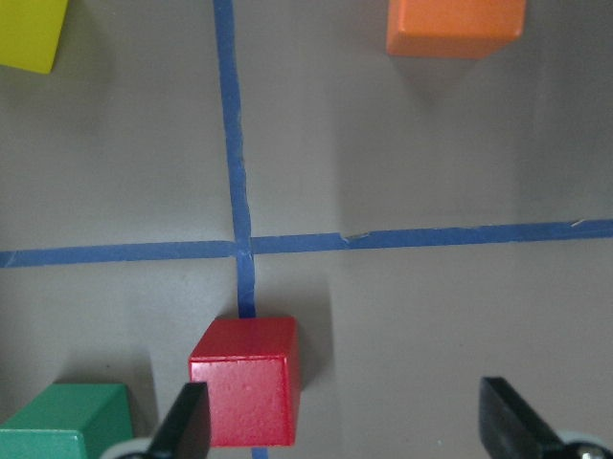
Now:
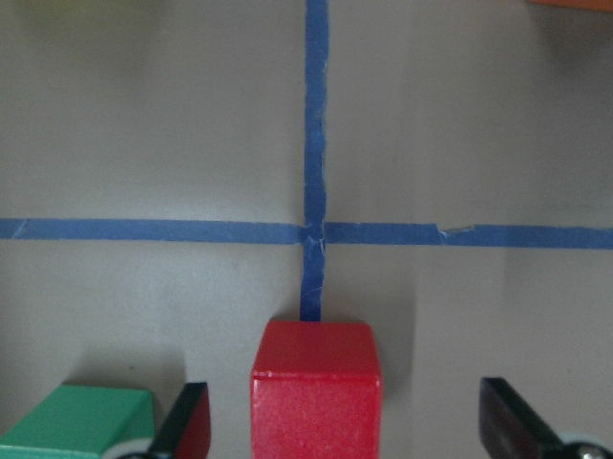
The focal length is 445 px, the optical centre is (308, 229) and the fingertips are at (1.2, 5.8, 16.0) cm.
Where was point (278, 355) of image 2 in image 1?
[213, 343]
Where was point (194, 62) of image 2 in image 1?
[137, 119]
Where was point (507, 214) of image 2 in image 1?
[395, 221]
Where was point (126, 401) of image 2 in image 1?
[104, 392]
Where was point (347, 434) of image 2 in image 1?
[266, 403]
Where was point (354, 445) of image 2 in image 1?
[272, 411]
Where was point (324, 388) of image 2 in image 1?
[246, 366]
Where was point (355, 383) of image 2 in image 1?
[269, 361]
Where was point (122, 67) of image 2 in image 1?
[80, 126]
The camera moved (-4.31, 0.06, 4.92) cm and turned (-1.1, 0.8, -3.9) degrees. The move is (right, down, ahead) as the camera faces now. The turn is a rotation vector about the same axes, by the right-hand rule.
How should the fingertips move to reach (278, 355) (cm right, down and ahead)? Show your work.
Match in image 1: (213, 343)
Lens distortion: small
With the camera's turn undone = (213, 343) rotated by (1.1, -0.8, 3.9) degrees = (200, 327)
Disparity in x = 200 - 278 = -78 px
Pixels from centre = 200 - 308 = -108 px
Depth = (focal length * move right - pixels from centre * move ahead) / disparity = (445 * (-4.31) - (-108) * 4.92) / (-78) = (-1917.95 - (-531.36)) / (-78) = -1386.59 / (-78) = 17.8 cm
Right of the camera = (x - centre x) * depth / focal length = (278 - 308) * 17.8 / 445 = -1.2 cm
Down from the camera = (y - centre y) * depth / focal length = (355 - 229) * 17.8 / 445 = 5.0 cm
From the fingertips = (right, down, depth) - fingertips = (-1.2, 5.0, 17.8) - (1.2, 5.8, 16.0) = (-2.4, -0.8, 1.8) cm
Is that point where the fingertips would close? no
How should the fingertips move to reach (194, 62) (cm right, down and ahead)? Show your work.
Match in image 1: (137, 119)
Lens distortion: small
With the camera's turn undone = (137, 119) rotated by (1.1, -0.8, 3.9) degrees = (137, 98)
Disparity in x = 137 - 194 = -57 px
Pixels from centre = 137 - 308 = -171 px
Depth = (focal length * move right - pixels from centre * move ahead) / disparity = (445 * (-4.31) - (-171) * 4.92) / (-57) = (-1917.95 - (-841.32)) / (-57) = -1076.63 / (-57) = 18.9 cm
Right of the camera = (x - centre x) * depth / focal length = (194 - 308) * 18.9 / 445 = -4.8 cm
Down from the camera = (y - centre y) * depth / focal length = (62 - 229) * 18.9 / 445 = -7.1 cm
From the fingertips = (right, down, depth) - fingertips = (-4.8, -7.1, 18.9) - (1.2, 5.8, 16.0) = (-6.0, -12.9, 2.9) cm
Is that point where the fingertips would close? no
